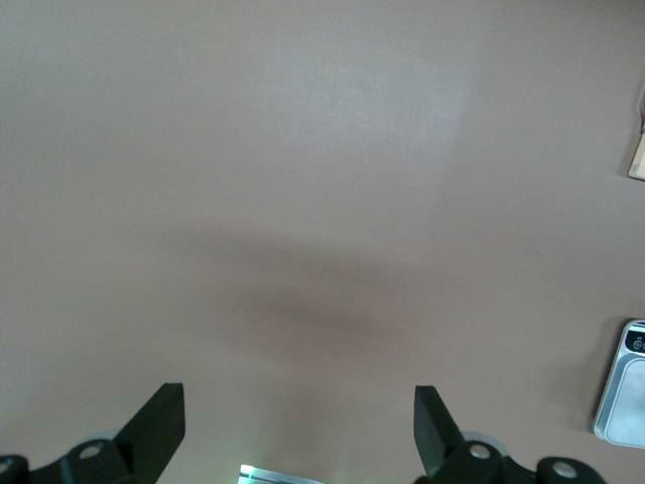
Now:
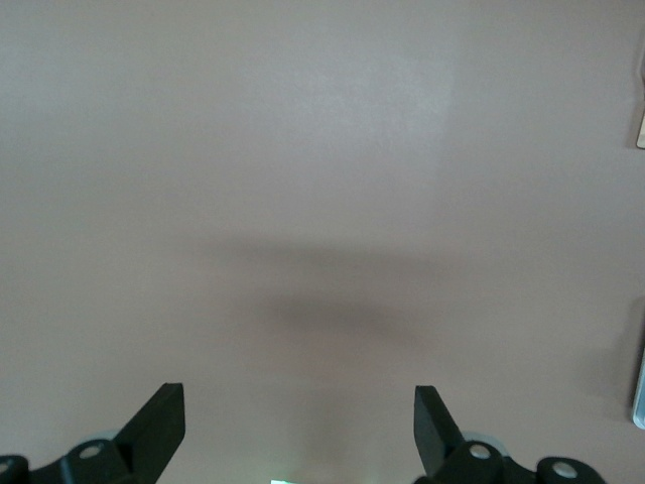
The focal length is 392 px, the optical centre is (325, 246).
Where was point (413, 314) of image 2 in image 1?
[402, 312]
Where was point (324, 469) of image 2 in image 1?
[296, 458]
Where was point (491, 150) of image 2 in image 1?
[496, 162]
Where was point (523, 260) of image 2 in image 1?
[512, 271]
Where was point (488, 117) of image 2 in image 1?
[497, 129]
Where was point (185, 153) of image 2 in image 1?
[194, 127]
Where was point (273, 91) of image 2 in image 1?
[292, 75]
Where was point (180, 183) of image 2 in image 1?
[185, 156]
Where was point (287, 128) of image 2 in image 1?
[301, 115]
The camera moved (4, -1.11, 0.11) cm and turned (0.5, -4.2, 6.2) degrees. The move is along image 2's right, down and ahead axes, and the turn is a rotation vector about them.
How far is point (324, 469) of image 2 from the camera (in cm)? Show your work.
Same point in image 1: (296, 458)
Lens distortion: small
Corrected for the turn = (296, 458) rotated by (-0.5, 4.2, -6.2) degrees = (348, 463)
Disparity in x = 348 - 324 = 24 px
Pixels from centre = 348 - 325 = 23 px
Depth = (focal length · move right - pixels from centre · move ahead) / disparity = (392 · 4 - 23 · 0.11) / 24 = (1568 - 2.53) / 24 = 1565.47 / 24 = 65.2 cm
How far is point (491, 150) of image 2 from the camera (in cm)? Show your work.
Same point in image 1: (496, 162)
Lens distortion: small
Corrected for the turn = (496, 162) rotated by (-0.5, 4.2, -6.2) degrees = (521, 143)
Disparity in x = 521 - 491 = 30 px
Pixels from centre = 521 - 325 = 196 px
Depth = (focal length · move right - pixels from centre · move ahead) / disparity = (392 · 4 - 196 · 0.11) / 30 = (1568 - 21.56) / 30 = 1546.44 / 30 = 51.5 cm
